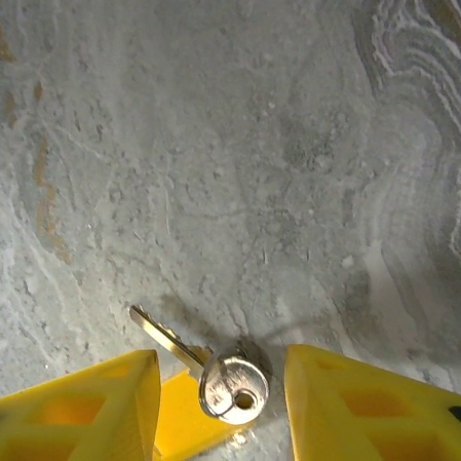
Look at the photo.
Operator: Could you work out the full three-part move from my fingertips to the key located at (232,388), in cm? Leave out the unit. Positive means right and down and forward.
Robot: 0.3, 1.3, 0.5
